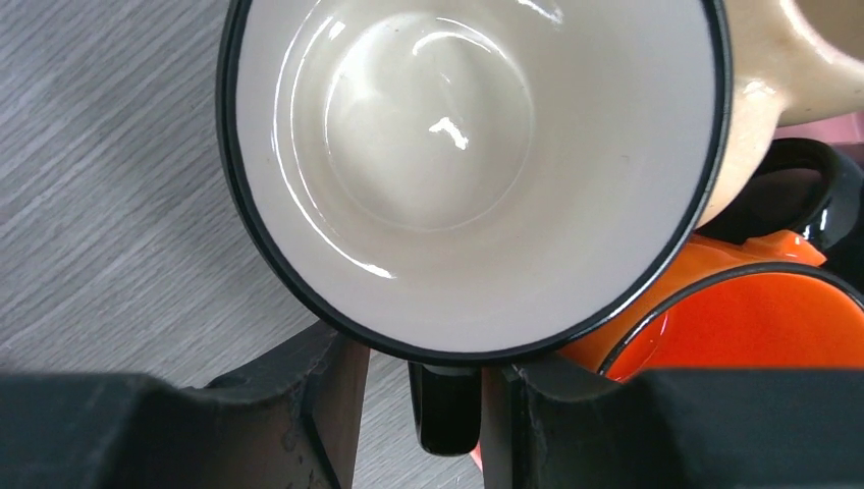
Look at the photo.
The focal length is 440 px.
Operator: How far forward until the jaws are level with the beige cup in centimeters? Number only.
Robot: 0.9
